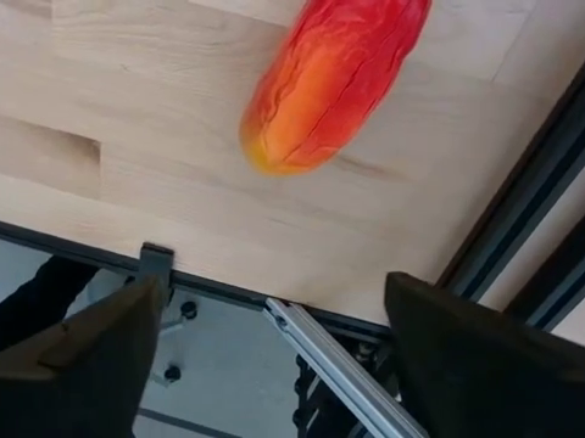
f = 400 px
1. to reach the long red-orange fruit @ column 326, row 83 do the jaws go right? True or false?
True
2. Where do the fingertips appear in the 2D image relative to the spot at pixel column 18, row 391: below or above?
In the 2D image, the fingertips are above the spot at pixel column 18, row 391.
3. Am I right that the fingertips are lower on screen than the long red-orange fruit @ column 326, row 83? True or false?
True.
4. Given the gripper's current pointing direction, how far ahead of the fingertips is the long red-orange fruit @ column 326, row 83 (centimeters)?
Roughly 8.6 cm ahead of the tips.
